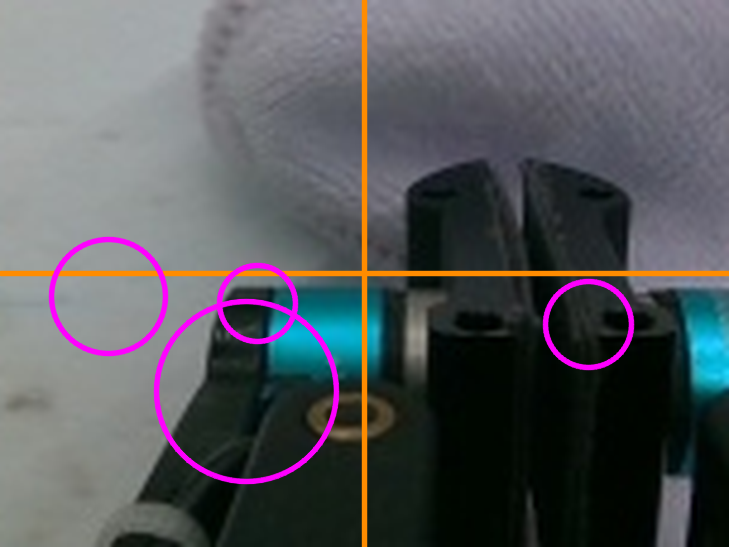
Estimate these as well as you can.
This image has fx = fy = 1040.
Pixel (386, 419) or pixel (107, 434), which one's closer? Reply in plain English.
Pretty sure it's pixel (386, 419).

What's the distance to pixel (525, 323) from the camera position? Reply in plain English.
The depth is 79 mm.

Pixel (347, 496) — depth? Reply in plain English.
Its depth is about 65 mm.

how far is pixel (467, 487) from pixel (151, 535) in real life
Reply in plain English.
25 mm or so.

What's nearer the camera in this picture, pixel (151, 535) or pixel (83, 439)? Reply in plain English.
Pixel (151, 535) is the nearer one.

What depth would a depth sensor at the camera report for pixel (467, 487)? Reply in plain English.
80 mm.

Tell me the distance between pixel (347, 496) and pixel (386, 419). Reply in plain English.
Around 8 mm, point to point.

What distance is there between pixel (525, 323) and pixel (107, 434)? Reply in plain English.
Best guess: 56 mm.

